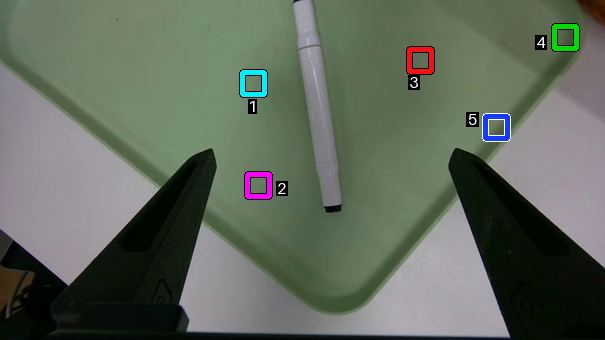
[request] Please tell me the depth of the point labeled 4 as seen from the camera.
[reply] 0.195 m.
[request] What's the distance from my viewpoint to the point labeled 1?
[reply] 0.233 m.
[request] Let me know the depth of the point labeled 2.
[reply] 0.240 m.
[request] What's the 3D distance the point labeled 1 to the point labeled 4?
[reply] 0.211 m.
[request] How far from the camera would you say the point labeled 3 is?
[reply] 0.213 m.
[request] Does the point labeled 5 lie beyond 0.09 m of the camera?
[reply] Yep.
